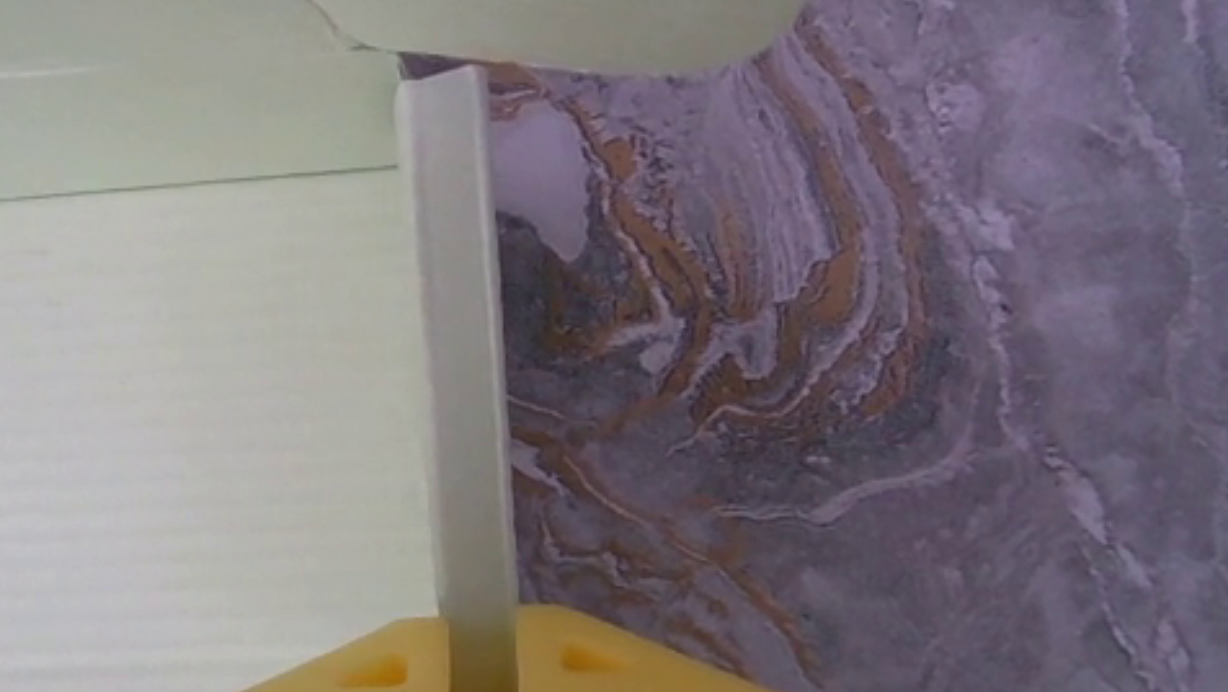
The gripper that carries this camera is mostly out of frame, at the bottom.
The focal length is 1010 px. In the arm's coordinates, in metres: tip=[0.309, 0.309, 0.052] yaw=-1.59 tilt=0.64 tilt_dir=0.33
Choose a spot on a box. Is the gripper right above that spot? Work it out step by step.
Box: at (32, 440)
Going straight down, the gripper lands at: (553, 601)
Offset right in the image ≈ -0.068 m
Offset up in the image ≈ 0.021 m
Image right, in the arm's axes = (cos(yaw), sin(yaw)) = (cos(-1.59), sin(-1.59)) = (-0.019, -1.000)
Image up, in the arm's axes = (-sin(yaw), cos(yaw)) = (1.000, -0.019)
Move = offset right × image right + offset up × image up = -0.068 × (-0.019, -1.000) + 0.021 × (1.000, -0.019) = (0.022, 0.068) m
Goal = tip + move = (0.309, 0.309) + (0.022, 0.068) = (0.331, 0.377) m
Length of the move = √(0.022² + 0.068²) = 0.071 m
Lined up (within 0.02 m)? 0.071 ≥ 0.02, so no
